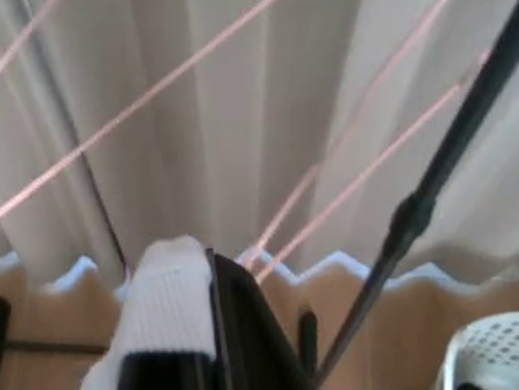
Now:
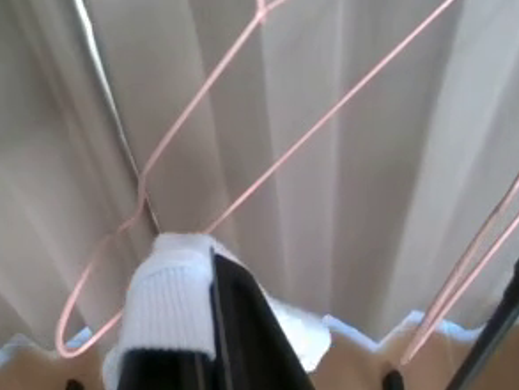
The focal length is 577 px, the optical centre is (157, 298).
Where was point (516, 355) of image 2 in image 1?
[425, 308]
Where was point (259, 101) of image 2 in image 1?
[179, 26]
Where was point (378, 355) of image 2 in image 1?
[298, 290]
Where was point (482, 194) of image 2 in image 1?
[401, 145]
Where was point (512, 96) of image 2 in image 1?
[433, 48]
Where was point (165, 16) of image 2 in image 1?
out of view
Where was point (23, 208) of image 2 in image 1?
out of view
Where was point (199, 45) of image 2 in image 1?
out of view
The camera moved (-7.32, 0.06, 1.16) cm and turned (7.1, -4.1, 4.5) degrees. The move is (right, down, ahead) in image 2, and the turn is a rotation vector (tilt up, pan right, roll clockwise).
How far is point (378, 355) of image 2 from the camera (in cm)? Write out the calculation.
Match in image 1: (298, 290)
Lens distortion: small
Corrected for the turn = (298, 290) rotated by (-7.1, 4.1, -4.5) degrees = (345, 349)
Shift in x = 345 - 378 = -33 px
Pixels from centre = 345 - 157 = 188 px
Depth = (focal length * move right - pixels from centre * move ahead) / shift = (577 * (-7.32) - 188 * 1.16) / (-33) = (-4223.64 - 218.08) / (-33) = -4441.72 / (-33) = 134.6 cm
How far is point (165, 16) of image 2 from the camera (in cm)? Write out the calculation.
Match in image 1: out of view, so can't triangulate
Estimated depth ~ 62.8 cm
